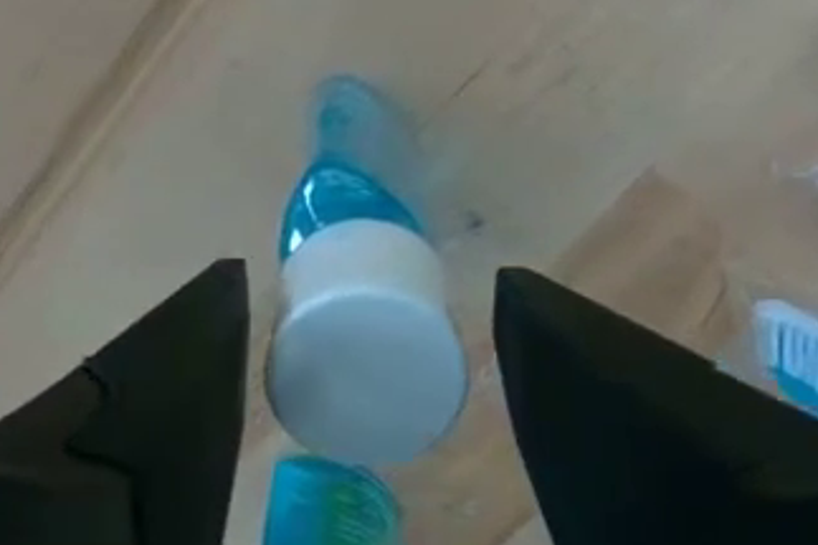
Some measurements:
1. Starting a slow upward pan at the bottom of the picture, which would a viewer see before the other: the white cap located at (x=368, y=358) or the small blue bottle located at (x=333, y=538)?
The small blue bottle
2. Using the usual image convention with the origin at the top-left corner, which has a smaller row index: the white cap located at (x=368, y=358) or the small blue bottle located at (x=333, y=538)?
The white cap
